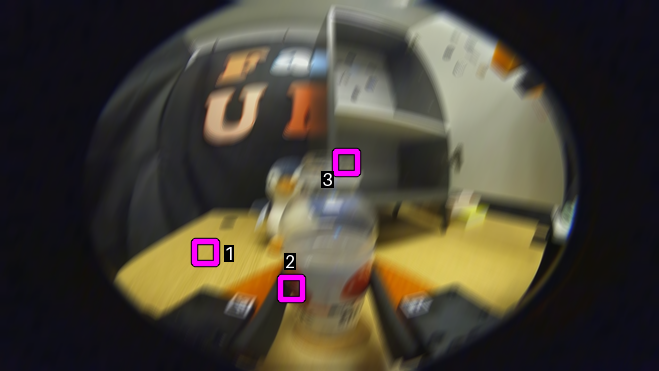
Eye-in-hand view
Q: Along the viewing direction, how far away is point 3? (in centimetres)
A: 10.3
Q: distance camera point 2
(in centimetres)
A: 9.7
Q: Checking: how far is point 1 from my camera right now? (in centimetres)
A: 28.2
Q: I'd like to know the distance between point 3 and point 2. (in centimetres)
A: 11.0
